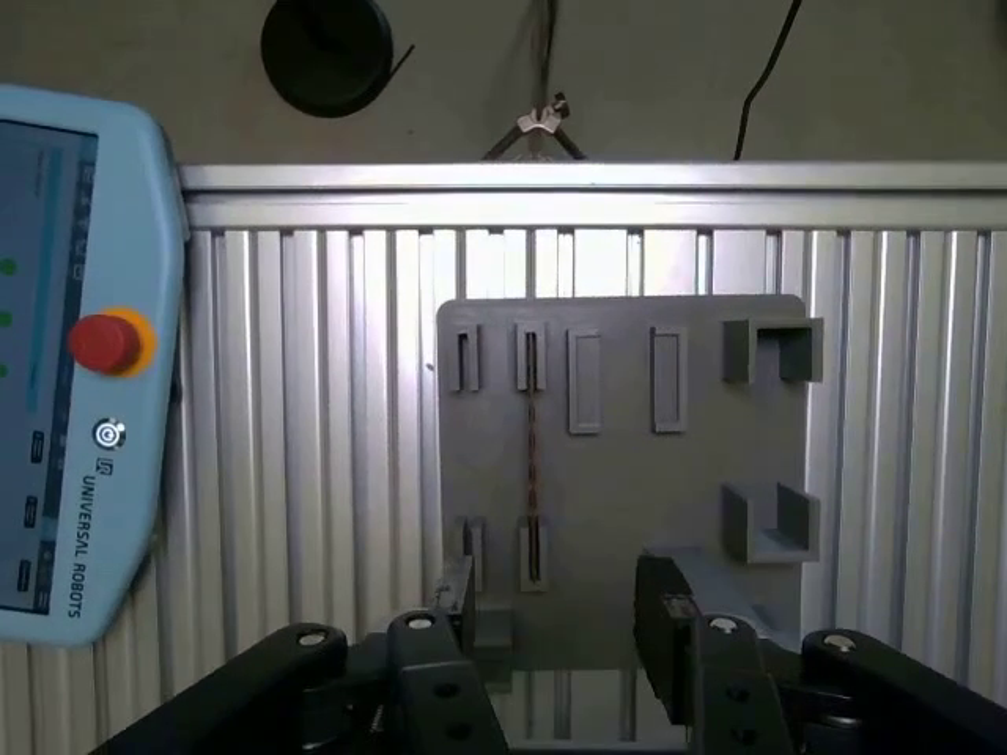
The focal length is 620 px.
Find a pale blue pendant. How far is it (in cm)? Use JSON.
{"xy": [65, 521], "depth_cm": 33.2}
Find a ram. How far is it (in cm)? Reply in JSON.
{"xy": [532, 456], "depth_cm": 35.1}
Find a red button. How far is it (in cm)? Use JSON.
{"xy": [107, 345], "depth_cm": 30.7}
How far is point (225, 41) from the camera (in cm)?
114.1
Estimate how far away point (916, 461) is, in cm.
35.9
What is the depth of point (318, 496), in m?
0.363
